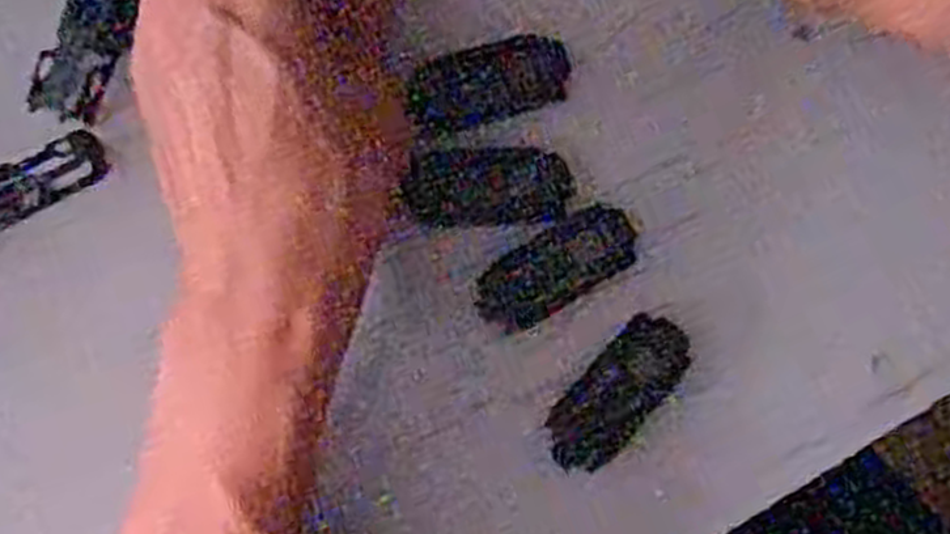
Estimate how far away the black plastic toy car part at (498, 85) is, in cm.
31.8
